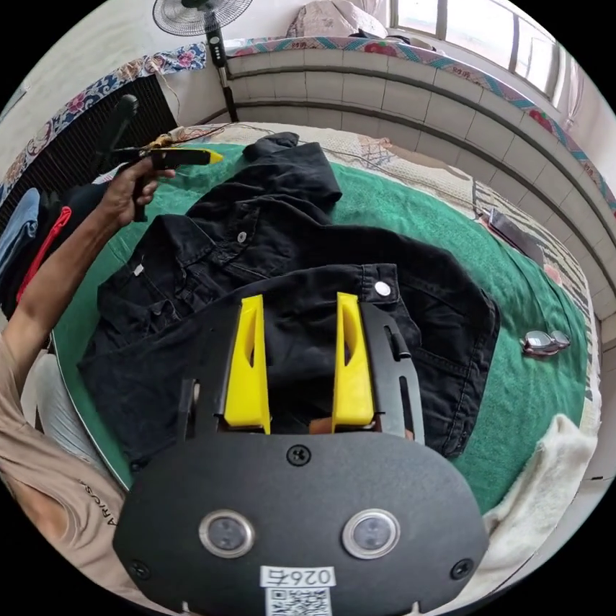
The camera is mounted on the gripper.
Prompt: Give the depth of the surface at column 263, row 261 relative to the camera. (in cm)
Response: Roughly 27.0 centimetres.

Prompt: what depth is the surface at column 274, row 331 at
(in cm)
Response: About 24.0 centimetres from the camera.

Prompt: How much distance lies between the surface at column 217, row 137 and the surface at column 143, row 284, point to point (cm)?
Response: Estimated: 60.3 centimetres.

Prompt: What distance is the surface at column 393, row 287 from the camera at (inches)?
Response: Looks like 8.6 inches.

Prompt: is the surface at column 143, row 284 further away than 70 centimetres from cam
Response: Nope.

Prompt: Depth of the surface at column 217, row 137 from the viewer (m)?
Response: 0.515 metres, roughly.

